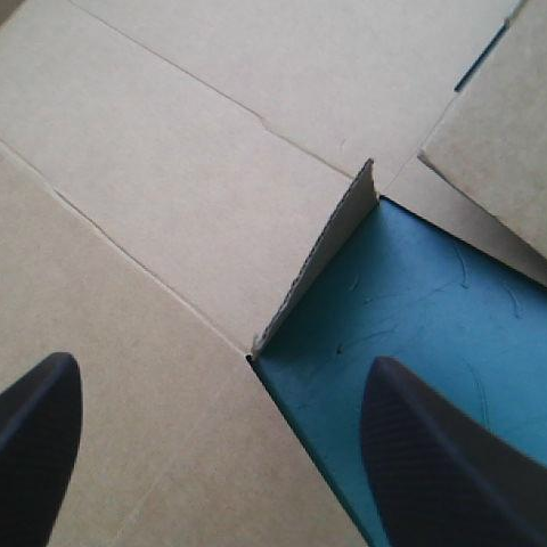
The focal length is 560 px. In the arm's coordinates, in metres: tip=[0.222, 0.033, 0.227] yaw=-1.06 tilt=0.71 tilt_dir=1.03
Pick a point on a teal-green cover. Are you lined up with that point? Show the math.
Teal-green cover: at (409, 342)
Spot straight below the gripper: (341, 393)
Gap right in the image ≈ 0.030 m
Gap up in the image ≈ 0.022 m
Image right, in the arm's axes = (cos(yaw), sin(yaw)) = (cos(-1.06), sin(-1.06)) = (0.489, -0.872)
Image up, in the arm's axes = (-sin(yaw), cos(yaw)) = (0.872, 0.489)
Move = gap right × image right + gap up × image up = 0.030 × (0.489, -0.872) + 0.022 × (0.872, 0.489) = (0.034, -0.015) m
New position = tip + move = (0.222, 0.033) + (0.034, -0.015) = (0.256, 0.018) m
Length of the move = √(0.034² + (-0.015)²) = 0.037 m
Lined up (within 0.02 m)? 0.037 ≥ 0.02, so no
